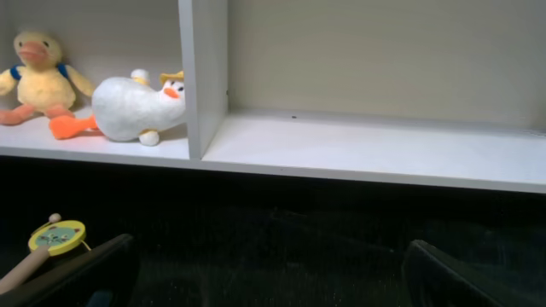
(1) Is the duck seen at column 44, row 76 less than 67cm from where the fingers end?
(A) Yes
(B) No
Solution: A
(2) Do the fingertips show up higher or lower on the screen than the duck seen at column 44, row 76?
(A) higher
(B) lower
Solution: B
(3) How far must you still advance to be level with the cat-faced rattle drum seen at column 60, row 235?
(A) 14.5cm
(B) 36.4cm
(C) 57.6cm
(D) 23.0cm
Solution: A
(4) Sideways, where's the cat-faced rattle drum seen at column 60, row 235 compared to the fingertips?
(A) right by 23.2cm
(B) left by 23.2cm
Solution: B
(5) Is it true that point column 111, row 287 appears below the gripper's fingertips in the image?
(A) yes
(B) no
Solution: A
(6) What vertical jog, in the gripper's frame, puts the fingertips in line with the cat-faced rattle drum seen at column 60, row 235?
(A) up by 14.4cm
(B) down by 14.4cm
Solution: B
